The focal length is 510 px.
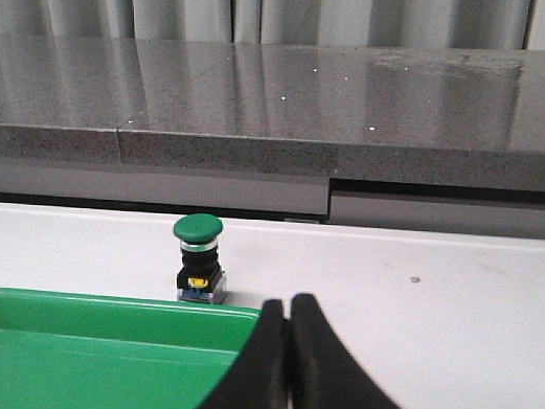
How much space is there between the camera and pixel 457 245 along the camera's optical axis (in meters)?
0.520

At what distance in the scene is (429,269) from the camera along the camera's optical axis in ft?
1.573

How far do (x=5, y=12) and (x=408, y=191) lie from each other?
0.907m

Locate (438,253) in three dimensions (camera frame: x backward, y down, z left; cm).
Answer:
(-50.4, 4.8, -16.3)

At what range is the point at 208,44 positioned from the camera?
98.0 cm

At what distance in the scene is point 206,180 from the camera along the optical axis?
22.33 inches

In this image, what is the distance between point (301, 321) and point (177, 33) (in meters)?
1.001

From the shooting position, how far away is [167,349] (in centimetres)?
38.3

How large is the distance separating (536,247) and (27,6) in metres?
1.023

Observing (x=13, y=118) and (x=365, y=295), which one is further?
(x=13, y=118)

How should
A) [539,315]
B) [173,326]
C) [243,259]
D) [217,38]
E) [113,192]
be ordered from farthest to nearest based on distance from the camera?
[217,38]
[113,192]
[243,259]
[539,315]
[173,326]

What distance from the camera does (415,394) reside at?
0.347 meters

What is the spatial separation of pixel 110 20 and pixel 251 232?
0.670 m

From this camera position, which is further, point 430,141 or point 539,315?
point 430,141

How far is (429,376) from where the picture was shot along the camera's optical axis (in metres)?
0.362

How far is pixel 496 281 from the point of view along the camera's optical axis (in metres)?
0.462

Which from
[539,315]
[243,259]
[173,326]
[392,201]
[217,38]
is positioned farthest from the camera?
[217,38]

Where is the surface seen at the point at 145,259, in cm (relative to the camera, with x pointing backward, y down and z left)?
(-49.9, 5.3, 12.1)

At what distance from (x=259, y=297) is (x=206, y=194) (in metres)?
0.173

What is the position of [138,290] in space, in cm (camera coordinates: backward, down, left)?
(-45.5, 7.5, 11.7)

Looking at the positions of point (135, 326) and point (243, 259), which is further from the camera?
point (243, 259)

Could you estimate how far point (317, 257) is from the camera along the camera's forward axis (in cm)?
50.0

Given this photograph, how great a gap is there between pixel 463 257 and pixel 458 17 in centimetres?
61.5
